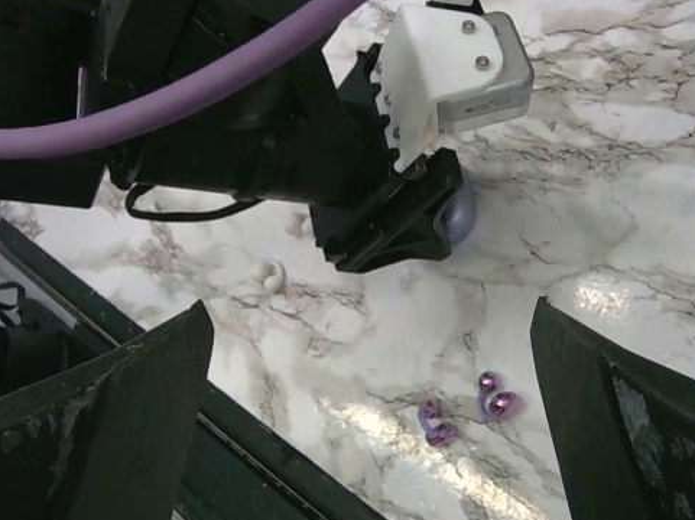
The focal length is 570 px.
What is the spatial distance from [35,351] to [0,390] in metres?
0.041

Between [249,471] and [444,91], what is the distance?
32.0 cm

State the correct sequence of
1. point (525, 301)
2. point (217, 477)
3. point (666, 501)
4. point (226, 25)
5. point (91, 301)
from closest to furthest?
point (666, 501), point (226, 25), point (525, 301), point (217, 477), point (91, 301)

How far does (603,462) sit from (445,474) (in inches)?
10.43

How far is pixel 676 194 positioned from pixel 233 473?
0.358 meters

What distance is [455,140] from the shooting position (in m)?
0.399

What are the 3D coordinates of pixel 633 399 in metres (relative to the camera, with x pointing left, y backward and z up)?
(-0.044, -0.084, -0.021)

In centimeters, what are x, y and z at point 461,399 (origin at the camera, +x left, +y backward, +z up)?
(-7.1, -35.1, -8.7)

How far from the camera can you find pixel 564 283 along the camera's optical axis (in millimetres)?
334

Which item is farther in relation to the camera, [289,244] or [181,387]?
[289,244]

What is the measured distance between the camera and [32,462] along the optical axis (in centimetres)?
7.9

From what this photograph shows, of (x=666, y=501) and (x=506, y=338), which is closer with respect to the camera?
(x=666, y=501)

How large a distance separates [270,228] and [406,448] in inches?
8.20

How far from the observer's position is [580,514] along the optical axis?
0.361 feet

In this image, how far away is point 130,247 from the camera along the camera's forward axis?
563mm

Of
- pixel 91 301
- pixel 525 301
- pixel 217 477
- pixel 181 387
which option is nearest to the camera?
pixel 181 387

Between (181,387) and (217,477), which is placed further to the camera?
(217,477)

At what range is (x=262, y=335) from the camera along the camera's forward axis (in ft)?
1.470

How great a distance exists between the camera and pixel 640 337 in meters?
0.304

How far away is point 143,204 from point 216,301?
0.499 feet

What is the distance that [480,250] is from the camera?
0.368m

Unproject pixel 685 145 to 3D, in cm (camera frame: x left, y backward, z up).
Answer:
(-19.9, -31.5, 6.7)

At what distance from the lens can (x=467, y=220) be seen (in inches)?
14.58
